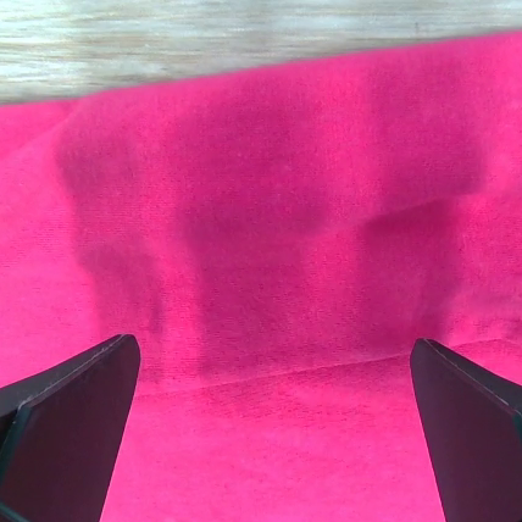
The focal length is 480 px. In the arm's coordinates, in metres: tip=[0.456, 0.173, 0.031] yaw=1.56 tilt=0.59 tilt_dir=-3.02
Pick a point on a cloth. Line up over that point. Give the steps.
Cloth: at (278, 464)
Where the gripper would land: (274, 335)
Offset right in the picture ≈ 0.002 m
Offset up in the picture ≈ -0.052 m
Picture right, in the arm's axes = (cos(yaw), sin(yaw)) = (cos(1.56), sin(1.56)) = (0.011, 1.000)
Picture up, in the arm's axes = (-sin(yaw), cos(yaw)) = (-1.000, 0.011)
Move = offset right × picture right + offset up × picture up = 0.002 × (0.011, 1.000) + (-0.052) × (-1.000, 0.011) = (0.052, 0.001) m
Goal = tip + move = (0.456, 0.173) + (0.052, 0.001) = (0.508, 0.174) m
Distance to move = √(0.052² + 0.001²) = 0.052 m
Lined up already (within 0.02 m)? 0.052 ≥ 0.02, so no
